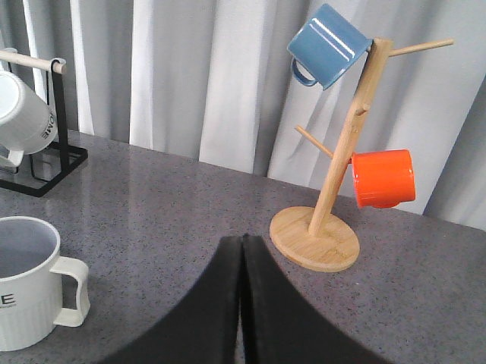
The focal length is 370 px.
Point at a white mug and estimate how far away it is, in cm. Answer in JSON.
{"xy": [31, 248], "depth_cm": 37.3}
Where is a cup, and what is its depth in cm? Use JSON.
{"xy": [328, 45], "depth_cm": 39.8}
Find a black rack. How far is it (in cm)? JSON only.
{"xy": [71, 155], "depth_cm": 62.8}
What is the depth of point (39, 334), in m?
0.352
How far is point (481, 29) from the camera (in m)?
0.493
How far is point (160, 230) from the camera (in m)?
0.519
